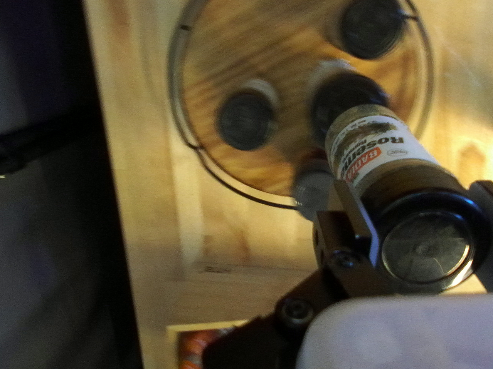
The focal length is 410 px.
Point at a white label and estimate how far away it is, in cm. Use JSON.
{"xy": [377, 141], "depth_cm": 18.7}
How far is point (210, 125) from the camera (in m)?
0.41
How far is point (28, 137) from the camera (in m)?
0.56
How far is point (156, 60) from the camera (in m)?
0.42
